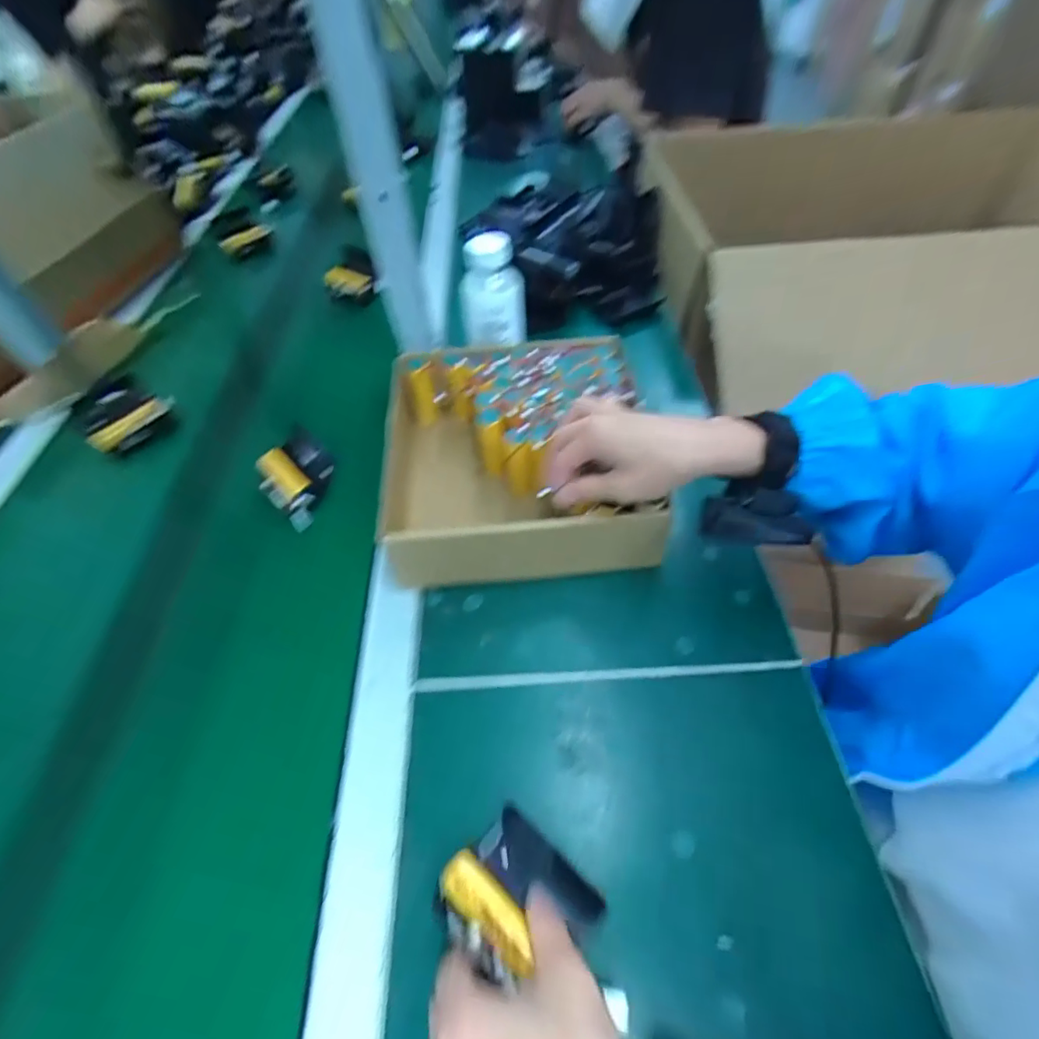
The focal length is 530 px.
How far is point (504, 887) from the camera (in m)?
0.28
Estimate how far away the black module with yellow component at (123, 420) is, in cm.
59.7
